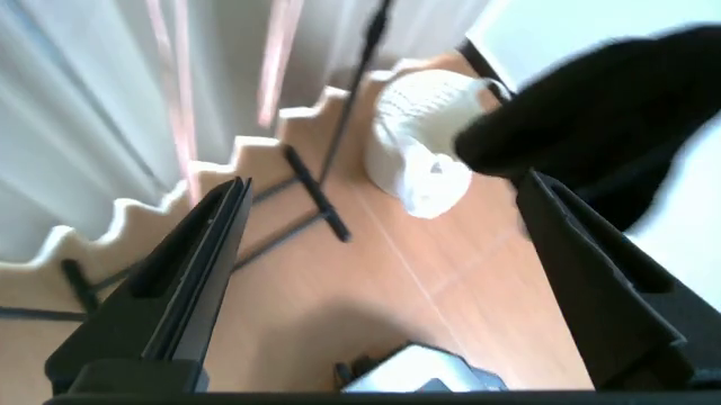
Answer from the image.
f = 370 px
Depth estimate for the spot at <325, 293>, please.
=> 1245 mm
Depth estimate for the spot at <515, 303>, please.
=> 1382 mm
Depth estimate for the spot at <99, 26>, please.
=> 605 mm
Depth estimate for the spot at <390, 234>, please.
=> 1367 mm
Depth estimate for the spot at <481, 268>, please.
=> 1402 mm
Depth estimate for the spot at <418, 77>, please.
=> 1242 mm
